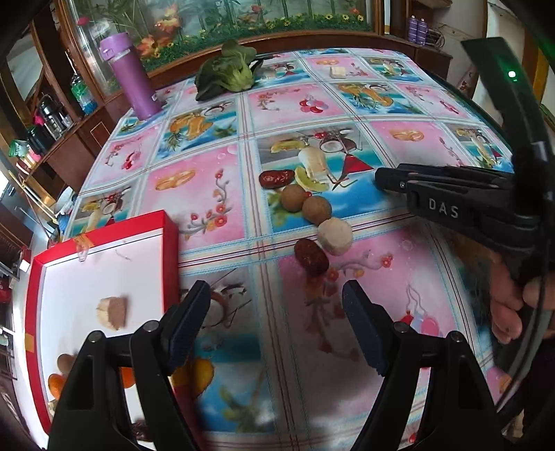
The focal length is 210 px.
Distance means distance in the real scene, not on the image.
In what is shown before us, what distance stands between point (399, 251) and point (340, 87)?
11.83 inches

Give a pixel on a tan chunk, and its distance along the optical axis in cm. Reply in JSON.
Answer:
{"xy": [113, 311], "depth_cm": 12.4}

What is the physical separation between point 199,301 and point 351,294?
0.244ft

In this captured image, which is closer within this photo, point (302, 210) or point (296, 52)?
point (302, 210)

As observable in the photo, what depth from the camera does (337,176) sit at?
19.2 centimetres

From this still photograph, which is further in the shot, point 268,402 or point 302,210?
point 302,210

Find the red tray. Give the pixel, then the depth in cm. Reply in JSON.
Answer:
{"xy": [170, 250], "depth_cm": 15.7}

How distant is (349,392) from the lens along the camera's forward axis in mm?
101

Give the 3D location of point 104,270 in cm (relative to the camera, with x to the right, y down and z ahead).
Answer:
(-17.5, 4.2, 16.5)

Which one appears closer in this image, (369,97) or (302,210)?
(302,210)

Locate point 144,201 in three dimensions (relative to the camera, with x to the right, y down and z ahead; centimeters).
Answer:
(-15.3, -3.2, 21.5)

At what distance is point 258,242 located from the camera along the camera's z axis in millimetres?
168

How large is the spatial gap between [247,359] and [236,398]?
0.103ft

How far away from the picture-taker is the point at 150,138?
293 millimetres

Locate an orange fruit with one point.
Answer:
(56, 385)

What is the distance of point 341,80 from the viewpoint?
314 mm

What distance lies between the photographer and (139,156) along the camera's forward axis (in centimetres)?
27.2

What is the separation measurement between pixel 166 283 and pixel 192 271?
0.100ft

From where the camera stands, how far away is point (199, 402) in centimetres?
10.6

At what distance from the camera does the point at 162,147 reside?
267 mm
